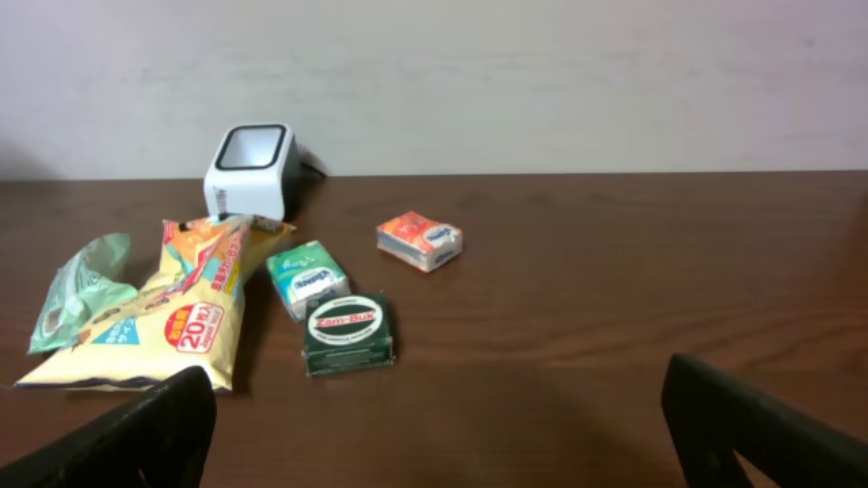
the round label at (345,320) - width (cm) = 5
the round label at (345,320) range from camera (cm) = 33
